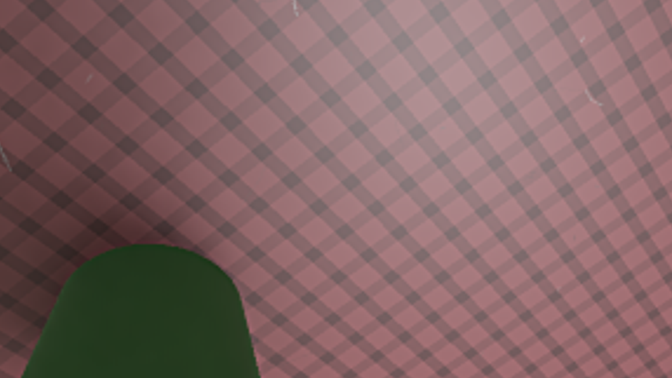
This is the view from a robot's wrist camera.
In this image, which is closer: the spot at (52, 353) or the spot at (487, 358)?
The spot at (52, 353)
Depth estimate for the spot at (294, 156), please. Measure in inches.
8.4 inches
Distance of the spot at (128, 111) from the lens, in inches?
8.0 inches
